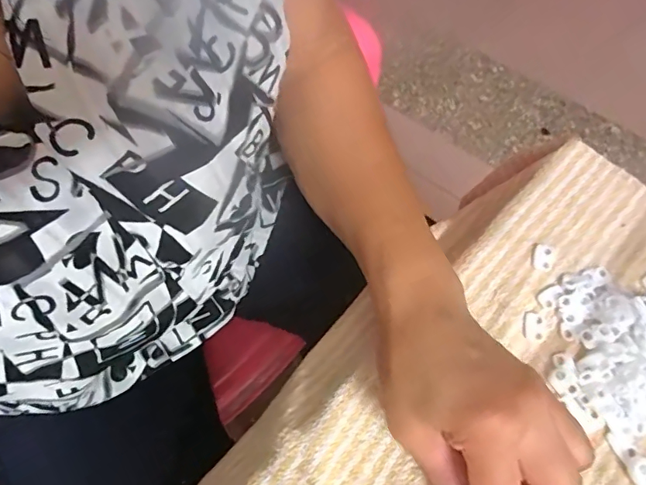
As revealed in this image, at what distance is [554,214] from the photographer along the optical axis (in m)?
0.341

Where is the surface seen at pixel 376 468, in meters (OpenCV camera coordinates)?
(0.030, 0.127, 0.274)

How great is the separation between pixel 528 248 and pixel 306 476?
205 mm

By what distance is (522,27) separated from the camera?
1.609 meters

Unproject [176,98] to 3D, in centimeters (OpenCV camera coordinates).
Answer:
(-6.3, -6.3, 21.0)

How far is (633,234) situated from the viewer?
33.7 centimetres

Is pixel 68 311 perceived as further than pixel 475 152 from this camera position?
No

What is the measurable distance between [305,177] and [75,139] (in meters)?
0.162

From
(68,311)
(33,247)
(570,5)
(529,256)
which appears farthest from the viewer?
(570,5)

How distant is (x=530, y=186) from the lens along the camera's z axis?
351mm

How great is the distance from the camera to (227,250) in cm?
29.9

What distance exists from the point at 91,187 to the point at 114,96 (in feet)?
0.133

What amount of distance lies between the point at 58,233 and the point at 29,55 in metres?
0.070

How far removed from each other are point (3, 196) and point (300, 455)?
196 mm

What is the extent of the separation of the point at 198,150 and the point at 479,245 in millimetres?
200

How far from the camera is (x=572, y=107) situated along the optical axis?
1.030 meters

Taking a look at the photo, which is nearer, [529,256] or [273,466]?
[273,466]

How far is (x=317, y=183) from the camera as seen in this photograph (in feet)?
1.042

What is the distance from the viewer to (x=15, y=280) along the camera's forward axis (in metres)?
0.197

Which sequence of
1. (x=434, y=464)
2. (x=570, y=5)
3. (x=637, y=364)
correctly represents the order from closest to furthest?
(x=434, y=464) → (x=637, y=364) → (x=570, y=5)

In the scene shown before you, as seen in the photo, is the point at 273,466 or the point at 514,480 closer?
the point at 514,480

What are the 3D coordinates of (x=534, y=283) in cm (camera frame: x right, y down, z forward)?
(14.0, 2.7, 32.2)

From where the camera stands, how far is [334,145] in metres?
0.310
